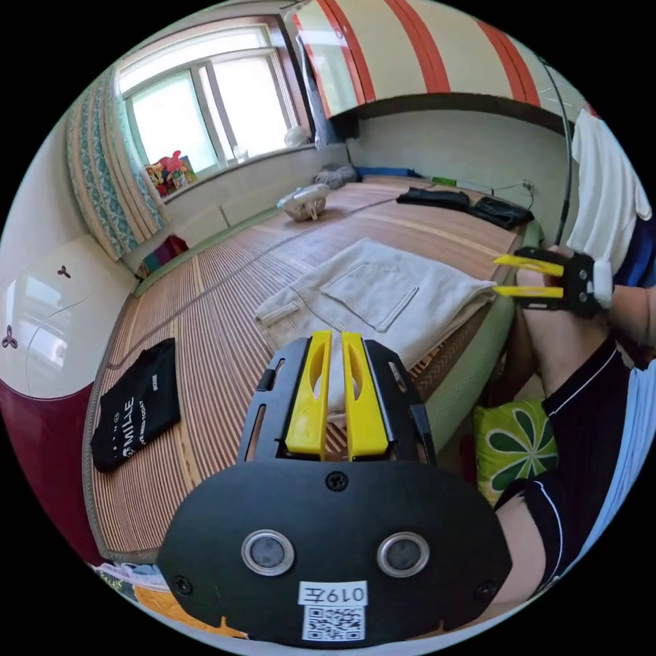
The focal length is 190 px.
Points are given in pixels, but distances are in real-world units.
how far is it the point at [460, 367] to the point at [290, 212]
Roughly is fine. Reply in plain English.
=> The Euclidean distance from the point at [460, 367] to the point at [290, 212] measures 54 in.
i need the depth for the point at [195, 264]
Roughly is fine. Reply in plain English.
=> In camera coordinates, the point at [195, 264] has a depth of 46 in.
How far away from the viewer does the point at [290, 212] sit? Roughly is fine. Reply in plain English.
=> The camera sees the point at [290, 212] at a depth of 47 in.
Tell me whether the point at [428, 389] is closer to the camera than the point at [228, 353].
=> Yes.
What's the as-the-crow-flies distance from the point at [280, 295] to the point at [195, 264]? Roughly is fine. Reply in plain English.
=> Measured point to point, the point at [280, 295] and the point at [195, 264] are 49 in apart.
